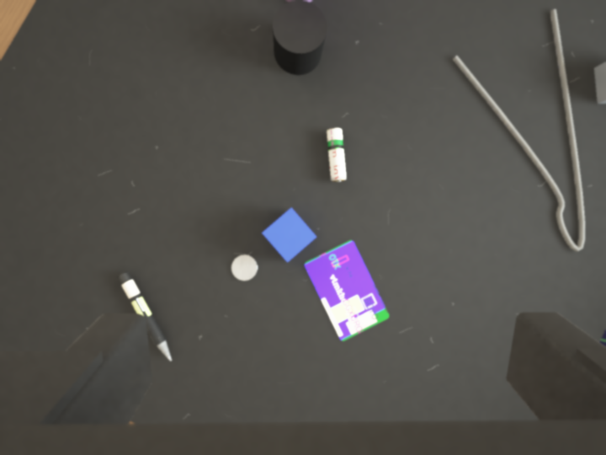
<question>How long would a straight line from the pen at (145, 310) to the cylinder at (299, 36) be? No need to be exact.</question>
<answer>I'd say 29 cm.</answer>
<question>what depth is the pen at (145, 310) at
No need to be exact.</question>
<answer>Roughly 36 cm from the viewpoint.</answer>
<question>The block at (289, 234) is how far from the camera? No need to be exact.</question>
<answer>That's 34 cm.</answer>
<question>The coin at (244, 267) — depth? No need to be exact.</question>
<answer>Looks like 37 cm.</answer>
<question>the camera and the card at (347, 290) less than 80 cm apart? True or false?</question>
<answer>True.</answer>
